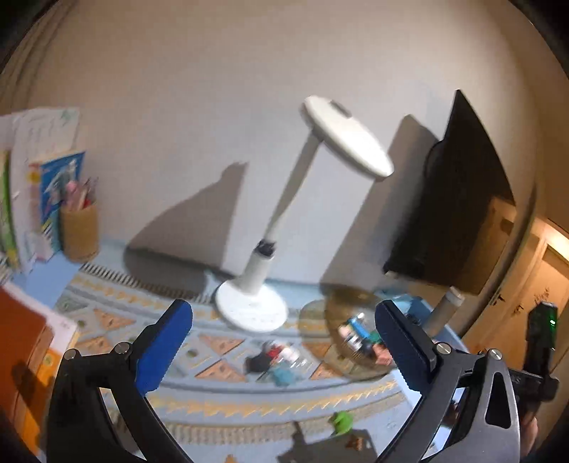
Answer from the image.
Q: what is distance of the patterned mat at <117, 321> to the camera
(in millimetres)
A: 268mm
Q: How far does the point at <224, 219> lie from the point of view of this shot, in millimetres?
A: 458mm
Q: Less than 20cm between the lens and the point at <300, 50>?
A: no
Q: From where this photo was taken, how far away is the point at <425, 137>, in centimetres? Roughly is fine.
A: 47cm
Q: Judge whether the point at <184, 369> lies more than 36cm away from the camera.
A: no
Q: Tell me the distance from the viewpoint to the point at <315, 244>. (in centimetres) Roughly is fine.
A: 54cm
